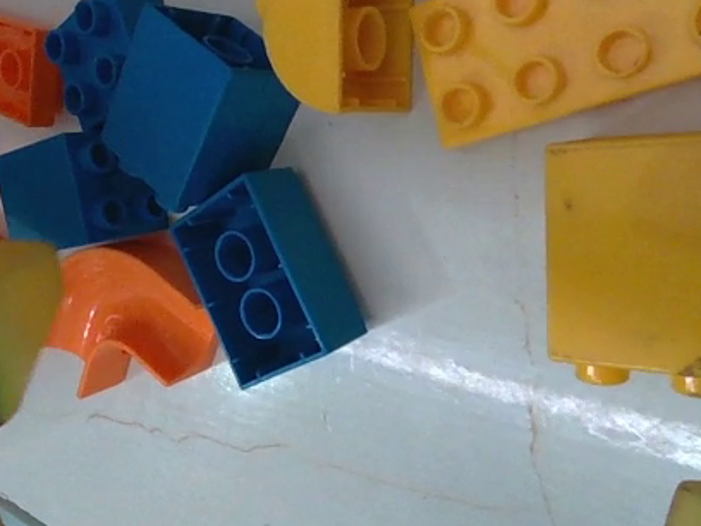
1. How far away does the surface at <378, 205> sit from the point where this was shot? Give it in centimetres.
It's roughly 17.0 centimetres from the lens.
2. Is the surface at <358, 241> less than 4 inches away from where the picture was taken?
no
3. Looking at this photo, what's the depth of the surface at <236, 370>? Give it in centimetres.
Close to 17.3 centimetres.
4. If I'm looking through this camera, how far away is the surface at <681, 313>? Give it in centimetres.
Somewhere near 10.8 centimetres.
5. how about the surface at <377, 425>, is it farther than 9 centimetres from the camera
yes
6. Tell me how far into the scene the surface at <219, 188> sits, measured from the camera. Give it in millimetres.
173 millimetres, roughly.
